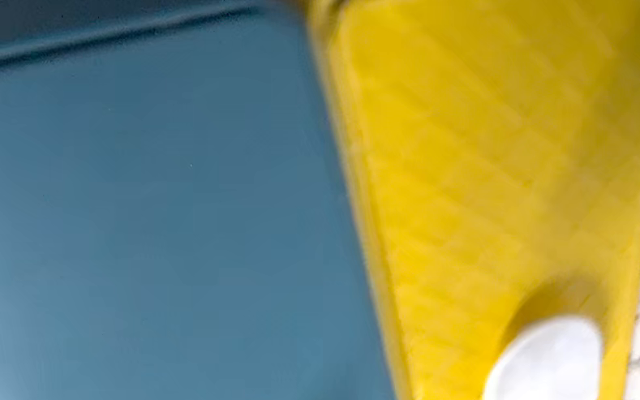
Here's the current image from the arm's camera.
Who's farther from the camera here, pixel (x=471, y=96) or pixel (x=632, y=255)? Answer: pixel (x=632, y=255)
Who's farther from the camera here, pixel (x=528, y=302) or pixel (x=328, y=216)? Answer: pixel (x=528, y=302)
I'd like the distance from the camera to pixel (x=222, y=220). In millimeters, please. Digits only. Answer: 90
From the viewpoint of this shot, is pixel (x=539, y=143) under 200 millimetres away? Answer: Yep.
I need to know if pixel (x=394, y=41) is closer than 60 millimetres to the camera. Answer: Nope.
What's the straight distance from pixel (x=222, y=220) over to pixel (x=471, y=96) (millimeters)? Digits only. Answer: 47
